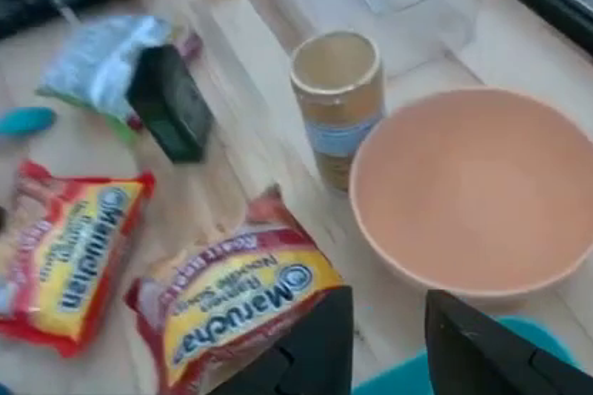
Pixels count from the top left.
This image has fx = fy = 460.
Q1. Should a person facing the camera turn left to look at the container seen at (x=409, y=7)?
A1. yes

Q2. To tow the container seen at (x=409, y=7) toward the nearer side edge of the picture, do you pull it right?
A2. yes

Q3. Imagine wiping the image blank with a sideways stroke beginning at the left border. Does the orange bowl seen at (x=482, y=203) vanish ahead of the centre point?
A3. no

